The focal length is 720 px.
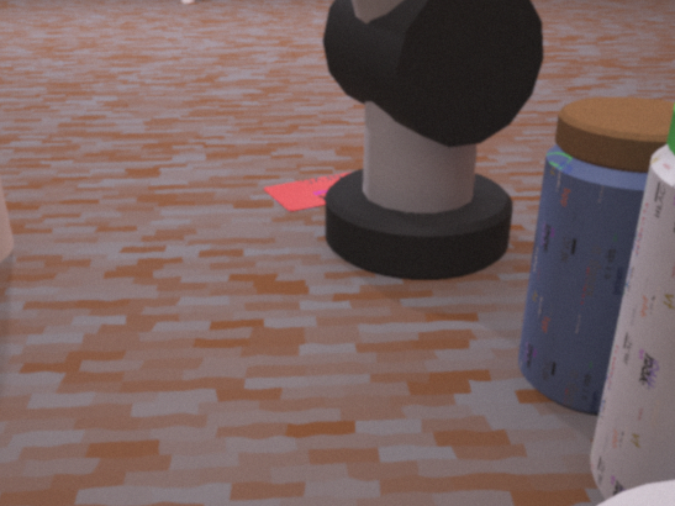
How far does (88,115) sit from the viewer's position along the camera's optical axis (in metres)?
0.77

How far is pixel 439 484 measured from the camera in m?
0.28

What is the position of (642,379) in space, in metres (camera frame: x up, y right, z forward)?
(-0.042, 0.100, 0.243)

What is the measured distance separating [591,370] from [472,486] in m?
0.07

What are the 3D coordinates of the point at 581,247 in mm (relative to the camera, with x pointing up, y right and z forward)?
(2, 97, 291)

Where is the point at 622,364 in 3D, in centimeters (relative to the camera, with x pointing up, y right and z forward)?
(-3.9, 9.8, 25.4)

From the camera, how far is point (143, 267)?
0.45 meters

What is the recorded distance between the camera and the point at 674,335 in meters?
0.23

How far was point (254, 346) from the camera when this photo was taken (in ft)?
1.22

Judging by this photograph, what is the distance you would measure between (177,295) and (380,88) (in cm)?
16.6

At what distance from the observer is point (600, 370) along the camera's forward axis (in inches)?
12.11

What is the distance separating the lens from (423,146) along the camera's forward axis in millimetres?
422

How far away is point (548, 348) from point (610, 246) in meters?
0.06

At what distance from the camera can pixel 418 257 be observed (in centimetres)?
42.5

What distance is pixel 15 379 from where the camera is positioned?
0.34 m
